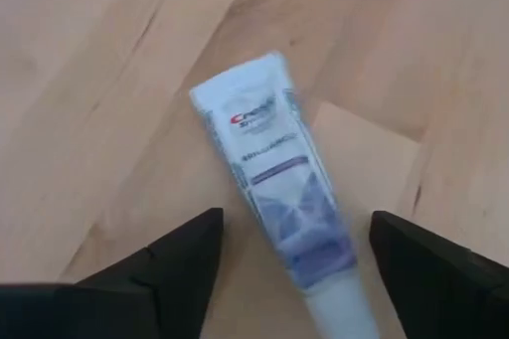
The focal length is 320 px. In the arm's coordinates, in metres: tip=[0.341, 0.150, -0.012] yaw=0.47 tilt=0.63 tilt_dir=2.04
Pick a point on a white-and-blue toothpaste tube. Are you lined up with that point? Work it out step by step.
White-and-blue toothpaste tube: at (267, 173)
Where the gripper would land if lowered straight down: (305, 220)
Gap right in the picture ≈ -0.013 m
Gap up in the picture ≈ 0.012 m
Picture right, in the arm's axes = (cos(yaw), sin(yaw)) = (cos(0.47), sin(0.47)) = (0.892, 0.453)
Picture up, in the arm's axes = (-sin(yaw), cos(yaw)) = (-0.453, 0.892)
Move = gap right × picture right + gap up × picture up = -0.013 × (0.892, 0.453) + 0.012 × (-0.453, 0.892) = (-0.017, 0.005) m
Target = tip + move = (0.341, 0.150) + (-0.017, 0.005) = (0.324, 0.155) m
Length of the move = √((-0.017)² + 0.005²) = 0.018 m
Lined up (within 0.02 m)? 0.018 < 0.02, so yes
